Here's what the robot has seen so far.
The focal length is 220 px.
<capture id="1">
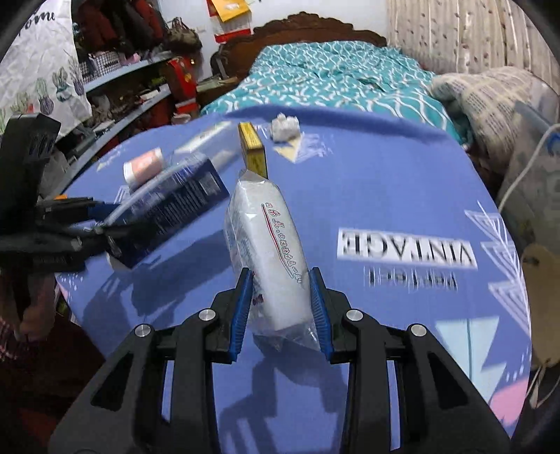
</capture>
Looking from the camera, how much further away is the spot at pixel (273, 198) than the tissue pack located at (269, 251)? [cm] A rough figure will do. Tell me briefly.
2 centimetres behind.
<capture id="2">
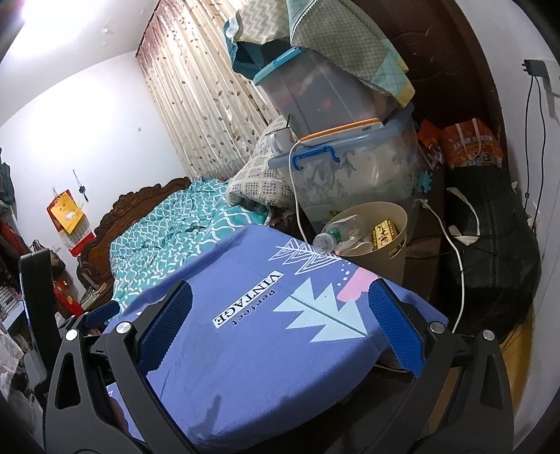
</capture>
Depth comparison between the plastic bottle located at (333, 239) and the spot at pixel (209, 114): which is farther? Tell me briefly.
I think the spot at pixel (209, 114).
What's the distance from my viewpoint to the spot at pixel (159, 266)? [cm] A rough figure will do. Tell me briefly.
Looks like 99 centimetres.
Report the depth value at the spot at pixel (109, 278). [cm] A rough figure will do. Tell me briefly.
I'd estimate 165 centimetres.
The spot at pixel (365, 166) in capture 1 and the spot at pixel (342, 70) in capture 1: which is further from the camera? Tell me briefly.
The spot at pixel (342, 70) in capture 1.
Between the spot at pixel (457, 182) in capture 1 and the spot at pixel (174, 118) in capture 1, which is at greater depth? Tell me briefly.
I think the spot at pixel (174, 118) in capture 1.
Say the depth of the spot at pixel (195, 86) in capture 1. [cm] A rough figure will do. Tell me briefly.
162 centimetres.
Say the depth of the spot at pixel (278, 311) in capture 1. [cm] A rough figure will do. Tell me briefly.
Somewhere near 10 centimetres.
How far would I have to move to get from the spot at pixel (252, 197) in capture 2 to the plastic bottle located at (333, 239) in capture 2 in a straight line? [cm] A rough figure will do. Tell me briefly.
Somewhere around 52 centimetres.
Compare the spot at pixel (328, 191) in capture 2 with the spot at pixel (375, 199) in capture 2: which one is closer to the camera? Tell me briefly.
I'd say the spot at pixel (375, 199) in capture 2.
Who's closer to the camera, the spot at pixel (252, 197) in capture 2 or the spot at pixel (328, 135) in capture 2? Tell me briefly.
It looks like the spot at pixel (328, 135) in capture 2 is nearer.
